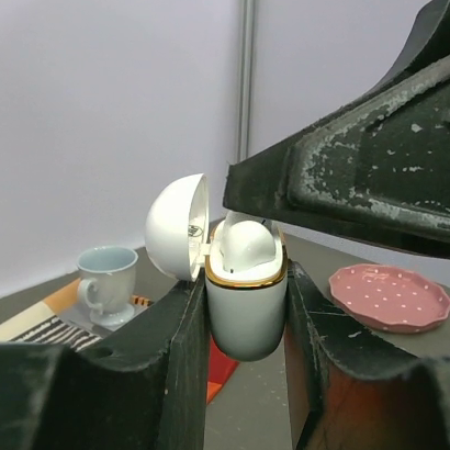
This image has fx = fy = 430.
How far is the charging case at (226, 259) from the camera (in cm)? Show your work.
True span ~ 5.1 cm
Edge pixels: (168, 185), (282, 331)
Apparent span = sqrt((282 - 168)**2 + (331 - 185)**2) = 185 px
Depth = focal length * true span / apparent span = 430 * 5.1 / 185 = 11.9 cm
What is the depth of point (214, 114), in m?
1.003
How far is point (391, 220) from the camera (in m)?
0.083
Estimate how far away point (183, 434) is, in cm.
8.2
